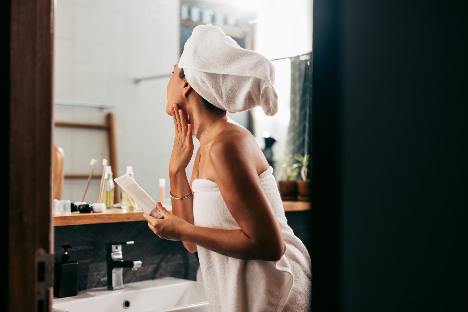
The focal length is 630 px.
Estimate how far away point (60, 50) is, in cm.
220.2
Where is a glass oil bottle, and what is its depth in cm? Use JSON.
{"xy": [108, 189], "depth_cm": 225.2}
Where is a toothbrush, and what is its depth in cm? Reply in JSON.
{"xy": [102, 181], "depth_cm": 225.2}
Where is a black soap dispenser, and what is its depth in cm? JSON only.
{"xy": [66, 276], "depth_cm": 199.6}
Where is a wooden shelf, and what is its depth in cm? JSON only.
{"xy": [137, 216], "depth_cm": 211.7}
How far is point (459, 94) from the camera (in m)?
1.16
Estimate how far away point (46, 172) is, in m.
1.19
